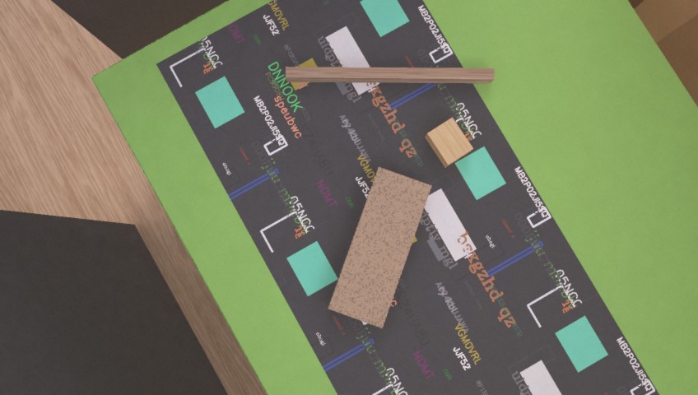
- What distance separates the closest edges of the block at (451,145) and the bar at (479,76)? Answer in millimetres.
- about 48 millimeters
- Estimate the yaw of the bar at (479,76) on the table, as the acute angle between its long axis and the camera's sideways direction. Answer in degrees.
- about 1°
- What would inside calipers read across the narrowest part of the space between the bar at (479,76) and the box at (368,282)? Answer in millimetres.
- about 108 millimeters
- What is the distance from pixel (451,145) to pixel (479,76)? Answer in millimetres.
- about 91 millimeters
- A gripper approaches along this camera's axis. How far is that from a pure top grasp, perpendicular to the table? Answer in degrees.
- about 5°
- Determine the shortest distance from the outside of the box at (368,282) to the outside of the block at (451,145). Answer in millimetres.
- about 32 millimeters
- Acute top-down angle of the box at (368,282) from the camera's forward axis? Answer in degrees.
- about 23°
